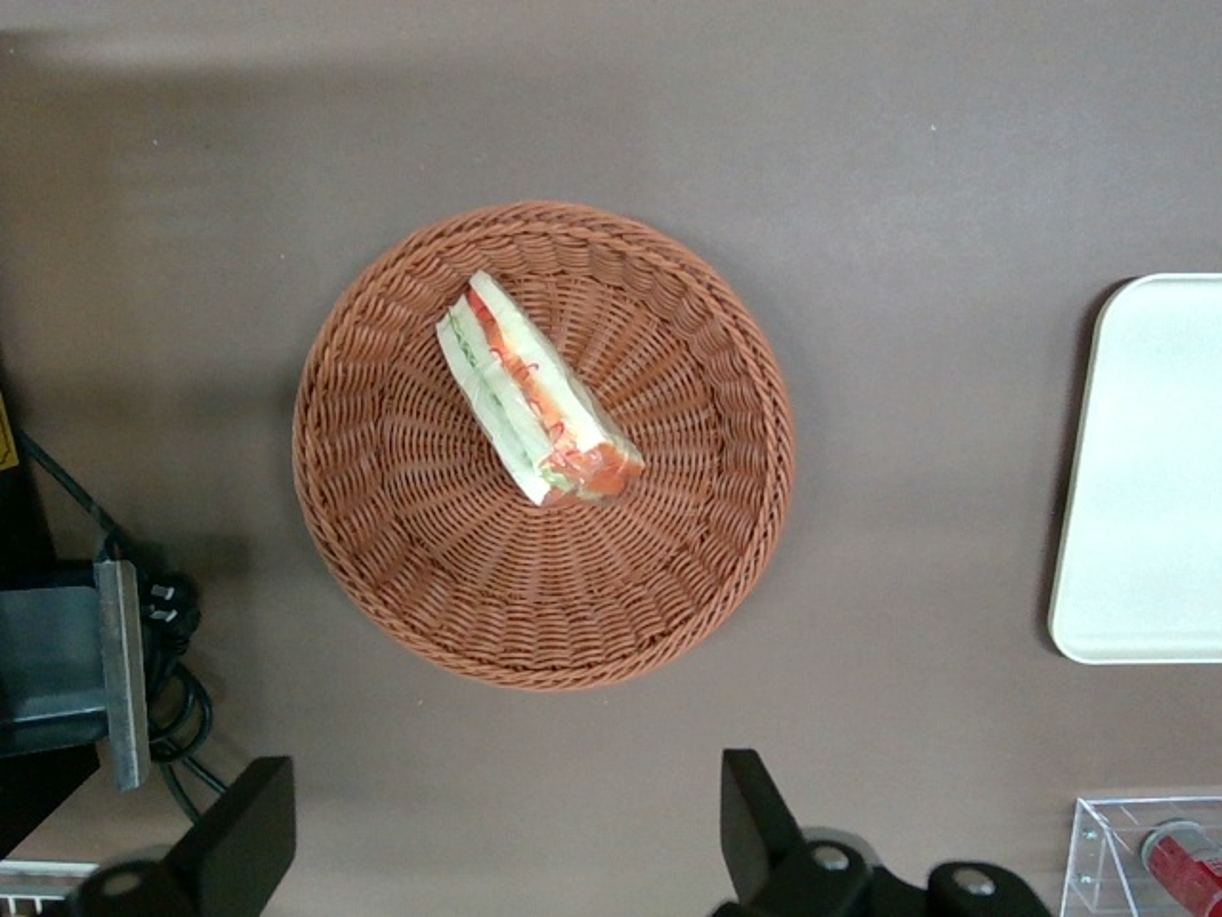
Which is it in the photo: is the sandwich up or down from the basket at column 384, row 554? -> up
Is the basket at column 384, row 554 wider than a width of 0.1 metres? -> Yes.
